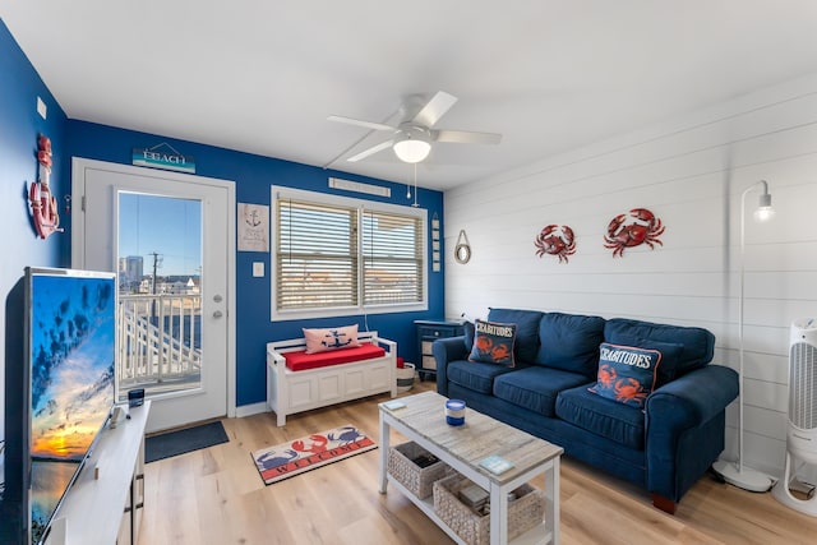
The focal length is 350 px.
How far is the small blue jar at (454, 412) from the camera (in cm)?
195.5
